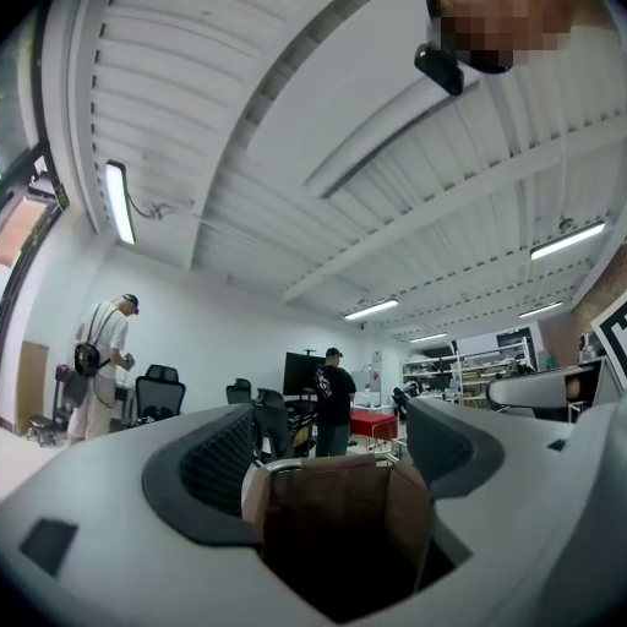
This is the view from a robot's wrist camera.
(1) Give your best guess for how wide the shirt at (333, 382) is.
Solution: approx. 40.7 centimeters
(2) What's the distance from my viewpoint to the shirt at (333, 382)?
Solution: approx. 224.3 centimeters
